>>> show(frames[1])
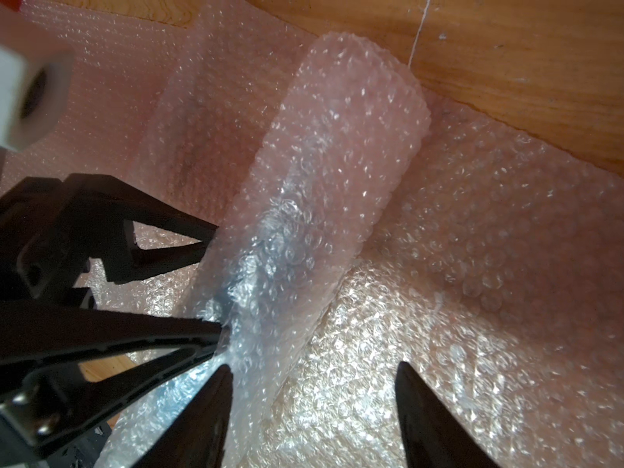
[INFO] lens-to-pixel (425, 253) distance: 154 millimeters
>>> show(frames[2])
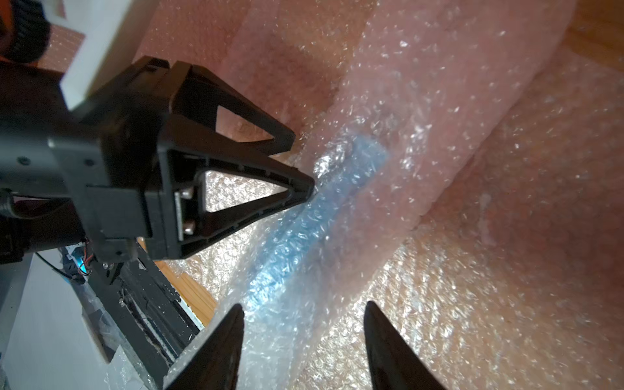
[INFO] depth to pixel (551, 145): 133 millimeters
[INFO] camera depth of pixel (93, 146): 87 millimeters
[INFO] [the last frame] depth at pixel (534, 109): 136 millimeters
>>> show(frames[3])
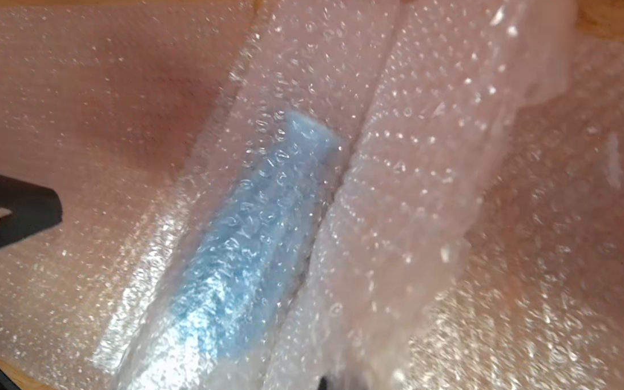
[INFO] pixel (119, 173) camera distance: 326 millimeters
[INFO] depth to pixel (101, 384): 304 millimeters
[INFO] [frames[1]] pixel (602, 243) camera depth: 121 millimeters
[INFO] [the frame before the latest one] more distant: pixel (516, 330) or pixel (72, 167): pixel (516, 330)
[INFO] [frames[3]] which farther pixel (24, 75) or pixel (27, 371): pixel (24, 75)
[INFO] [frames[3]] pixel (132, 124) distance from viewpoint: 328 millimeters
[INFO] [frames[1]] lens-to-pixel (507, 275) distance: 136 millimeters
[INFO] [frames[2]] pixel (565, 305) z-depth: 132 millimeters
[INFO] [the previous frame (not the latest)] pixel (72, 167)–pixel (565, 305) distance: 267 millimeters
